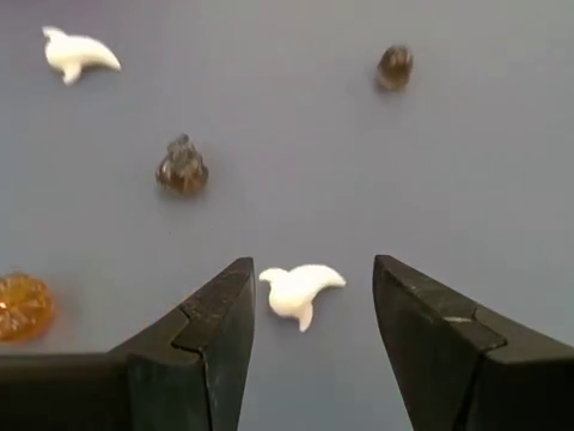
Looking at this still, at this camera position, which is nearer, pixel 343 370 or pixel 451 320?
pixel 451 320

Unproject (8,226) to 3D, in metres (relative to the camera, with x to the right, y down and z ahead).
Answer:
(-0.108, 0.004, 0.147)

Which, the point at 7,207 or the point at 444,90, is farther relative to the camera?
the point at 444,90

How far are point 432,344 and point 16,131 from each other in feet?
0.599

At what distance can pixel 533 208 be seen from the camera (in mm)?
182

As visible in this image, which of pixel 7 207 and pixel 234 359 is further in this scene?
pixel 7 207

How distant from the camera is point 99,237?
15.0 cm

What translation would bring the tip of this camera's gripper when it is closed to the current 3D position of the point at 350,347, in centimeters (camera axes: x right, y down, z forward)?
(1.6, 3.0, 3.5)

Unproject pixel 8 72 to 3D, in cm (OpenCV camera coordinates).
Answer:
(-13.1, -6.7, 17.8)

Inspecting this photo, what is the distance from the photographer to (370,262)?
0.160 m

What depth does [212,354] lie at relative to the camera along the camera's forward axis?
0.064 meters

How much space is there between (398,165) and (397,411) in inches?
4.06

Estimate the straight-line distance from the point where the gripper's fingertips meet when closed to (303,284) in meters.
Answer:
0.038

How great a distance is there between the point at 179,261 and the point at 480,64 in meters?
0.194

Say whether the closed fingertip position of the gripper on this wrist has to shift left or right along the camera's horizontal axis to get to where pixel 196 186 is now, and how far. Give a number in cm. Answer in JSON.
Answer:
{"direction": "left", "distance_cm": 4.4}

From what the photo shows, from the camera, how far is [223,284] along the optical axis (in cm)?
8.7

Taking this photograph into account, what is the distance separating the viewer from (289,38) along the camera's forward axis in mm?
210

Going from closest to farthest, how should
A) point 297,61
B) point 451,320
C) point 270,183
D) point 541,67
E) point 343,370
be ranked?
point 451,320 < point 343,370 < point 270,183 < point 297,61 < point 541,67

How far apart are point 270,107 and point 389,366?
0.410ft

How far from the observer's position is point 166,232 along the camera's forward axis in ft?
0.506

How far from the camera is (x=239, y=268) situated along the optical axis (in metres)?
0.097

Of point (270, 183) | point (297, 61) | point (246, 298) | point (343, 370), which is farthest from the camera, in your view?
point (297, 61)

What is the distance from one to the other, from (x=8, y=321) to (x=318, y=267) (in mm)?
109

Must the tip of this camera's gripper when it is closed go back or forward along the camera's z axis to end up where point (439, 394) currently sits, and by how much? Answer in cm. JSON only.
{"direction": "back", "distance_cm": 3.7}

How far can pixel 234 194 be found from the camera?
16.5cm

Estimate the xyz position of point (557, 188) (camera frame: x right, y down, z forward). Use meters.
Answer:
(0.129, -0.013, 0.189)

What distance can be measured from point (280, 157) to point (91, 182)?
8.1 centimetres
